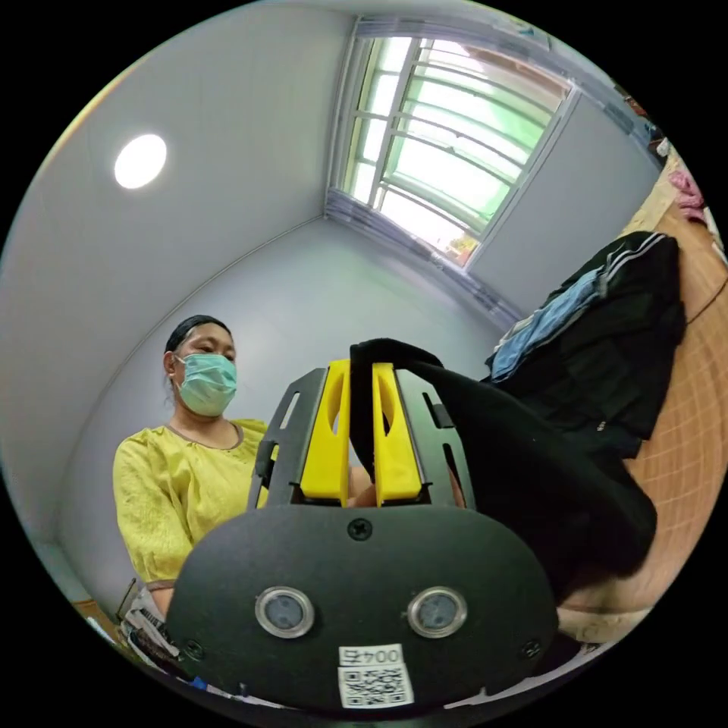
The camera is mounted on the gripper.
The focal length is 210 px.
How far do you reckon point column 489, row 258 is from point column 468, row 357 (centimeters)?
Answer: Around 150.7 centimeters, point to point.
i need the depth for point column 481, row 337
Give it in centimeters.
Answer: About 292.0 centimeters from the camera.
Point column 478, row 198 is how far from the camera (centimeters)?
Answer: I'd estimate 209.9 centimeters.
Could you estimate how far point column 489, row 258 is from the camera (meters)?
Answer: It's about 2.498 meters away.
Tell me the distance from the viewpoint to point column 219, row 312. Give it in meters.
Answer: Somewhere near 2.296 meters.
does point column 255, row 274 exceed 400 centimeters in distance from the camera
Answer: no
